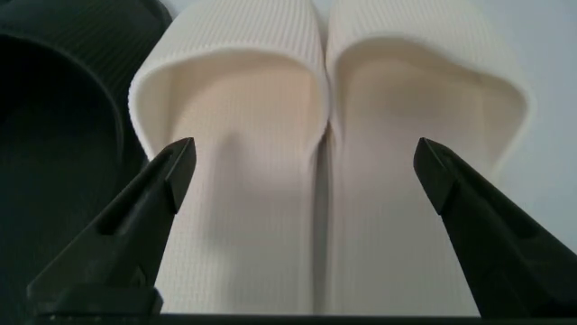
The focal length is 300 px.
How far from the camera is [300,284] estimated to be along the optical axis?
151 millimetres

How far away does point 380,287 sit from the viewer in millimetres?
149

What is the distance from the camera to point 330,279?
155mm

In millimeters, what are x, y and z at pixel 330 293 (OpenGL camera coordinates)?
(23, -68, -153)

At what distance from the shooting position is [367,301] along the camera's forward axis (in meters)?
0.15

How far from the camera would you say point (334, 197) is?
6.57 inches

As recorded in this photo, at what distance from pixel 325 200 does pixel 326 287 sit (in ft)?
0.15

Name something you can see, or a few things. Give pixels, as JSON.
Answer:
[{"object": "black slippers", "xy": [54, 135]}, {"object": "white slippers", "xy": [365, 181]}]

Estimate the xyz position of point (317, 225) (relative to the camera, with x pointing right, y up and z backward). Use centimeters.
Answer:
(1.7, -3.5, -16.5)

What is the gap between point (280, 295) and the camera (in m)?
0.15

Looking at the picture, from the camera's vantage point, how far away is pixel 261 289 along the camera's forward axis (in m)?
0.15

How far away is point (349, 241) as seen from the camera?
0.523 feet
